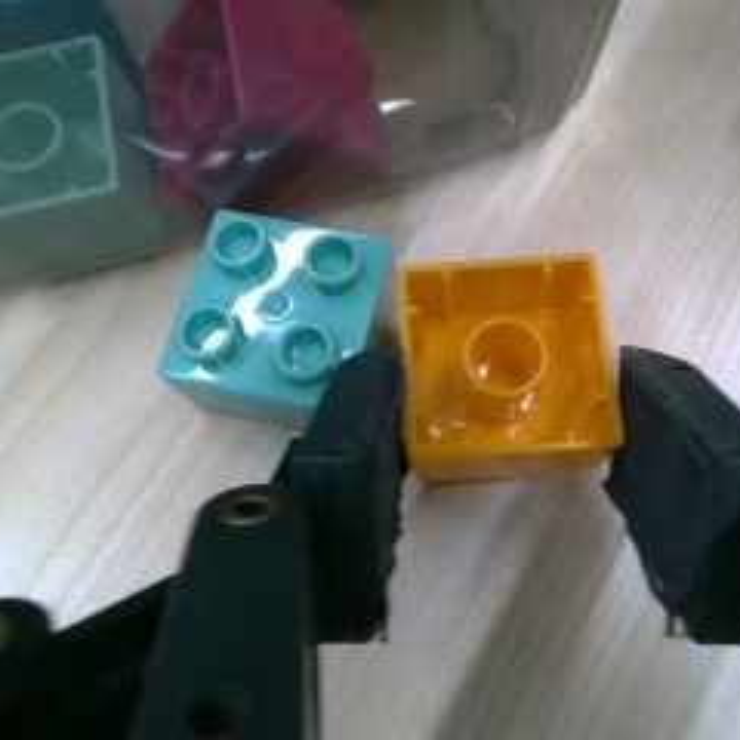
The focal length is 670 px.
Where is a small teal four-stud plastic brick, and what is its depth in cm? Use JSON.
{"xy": [279, 306], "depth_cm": 11.0}
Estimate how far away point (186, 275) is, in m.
0.134
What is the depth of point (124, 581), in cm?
11.5
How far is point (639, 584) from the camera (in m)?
0.113
